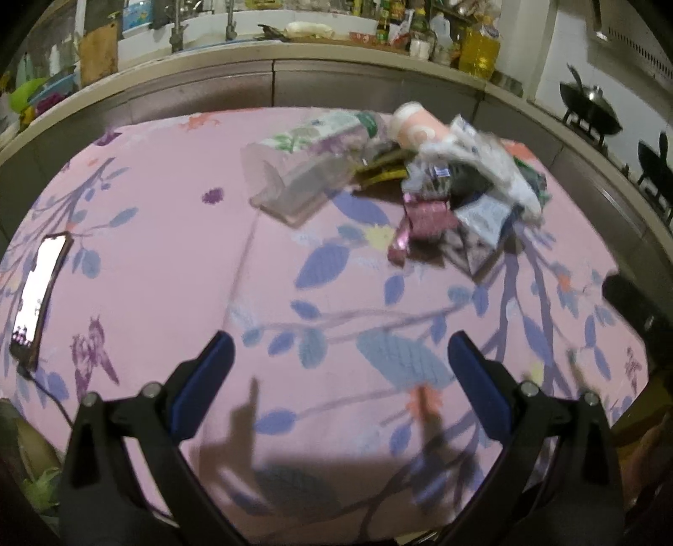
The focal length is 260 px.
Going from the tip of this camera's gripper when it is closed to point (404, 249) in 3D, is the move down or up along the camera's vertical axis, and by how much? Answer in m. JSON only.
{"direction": "up", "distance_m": 0.048}

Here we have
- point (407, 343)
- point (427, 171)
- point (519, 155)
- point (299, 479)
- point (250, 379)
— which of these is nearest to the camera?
point (299, 479)

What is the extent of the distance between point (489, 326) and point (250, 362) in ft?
0.590

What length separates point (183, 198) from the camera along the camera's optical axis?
0.227 m

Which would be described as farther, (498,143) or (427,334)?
(498,143)

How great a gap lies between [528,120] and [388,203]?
783mm

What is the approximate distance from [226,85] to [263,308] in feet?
1.909

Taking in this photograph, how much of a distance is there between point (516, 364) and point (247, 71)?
710mm

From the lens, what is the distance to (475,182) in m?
0.200

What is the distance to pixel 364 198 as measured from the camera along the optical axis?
0.823 ft

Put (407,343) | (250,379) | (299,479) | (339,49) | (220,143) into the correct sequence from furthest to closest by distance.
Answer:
(339,49) > (220,143) > (407,343) > (250,379) > (299,479)

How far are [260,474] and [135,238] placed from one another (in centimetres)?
22.4

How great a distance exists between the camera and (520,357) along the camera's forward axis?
0.165 m

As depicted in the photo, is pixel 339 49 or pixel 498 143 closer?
pixel 498 143

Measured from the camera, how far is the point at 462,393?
5.85 inches

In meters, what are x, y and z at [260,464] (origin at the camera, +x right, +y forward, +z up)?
(-0.046, 0.112, -0.115)

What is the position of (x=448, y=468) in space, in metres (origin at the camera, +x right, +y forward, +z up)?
(0.069, 0.118, -0.130)

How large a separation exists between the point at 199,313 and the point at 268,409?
81 millimetres

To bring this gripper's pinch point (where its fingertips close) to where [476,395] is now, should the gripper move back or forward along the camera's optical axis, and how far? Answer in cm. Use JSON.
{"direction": "back", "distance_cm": 5.2}

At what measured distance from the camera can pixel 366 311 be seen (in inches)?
7.04

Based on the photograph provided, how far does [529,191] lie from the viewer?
0.198 meters

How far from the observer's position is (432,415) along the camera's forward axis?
5.51 inches

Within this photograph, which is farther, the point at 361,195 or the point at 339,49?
the point at 339,49

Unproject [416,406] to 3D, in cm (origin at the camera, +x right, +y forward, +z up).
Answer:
(4.8, 14.3, -9.0)

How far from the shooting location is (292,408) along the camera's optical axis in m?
0.136

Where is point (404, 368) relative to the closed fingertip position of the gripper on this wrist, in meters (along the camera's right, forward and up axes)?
(0.042, 0.027, -0.033)

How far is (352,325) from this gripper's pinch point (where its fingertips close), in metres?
0.042
